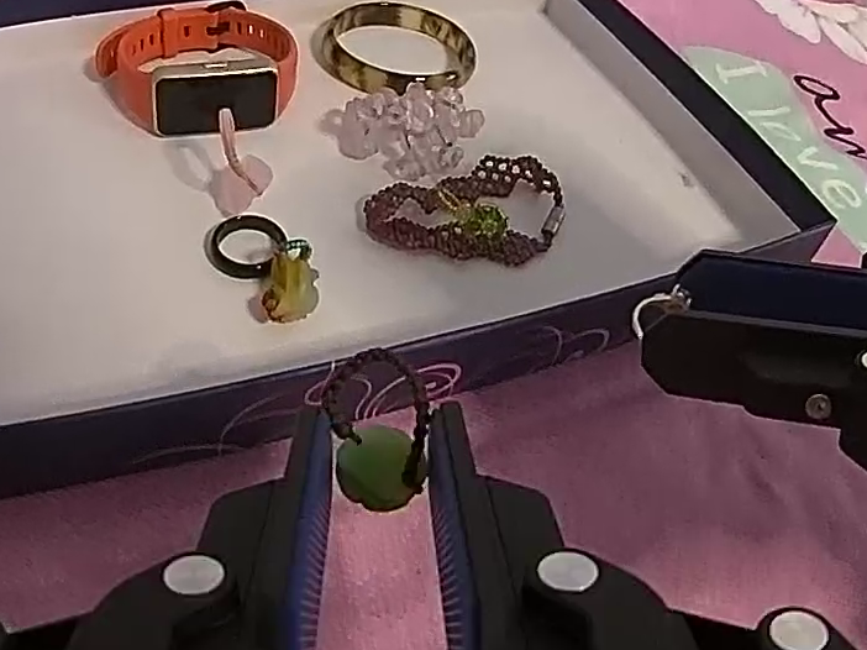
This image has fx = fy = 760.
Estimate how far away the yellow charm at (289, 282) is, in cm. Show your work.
Actual size ≈ 2.1 cm
Edge pixels: (289, 241), (289, 321)
Apparent size = 321 − 241 = 80 px
Distance from the camera = focal length × actual size / apparent size = 760 × 2.1 / 80 = 19.9 cm
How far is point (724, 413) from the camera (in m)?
0.201
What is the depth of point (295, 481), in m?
0.099
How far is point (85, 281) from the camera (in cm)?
20.1
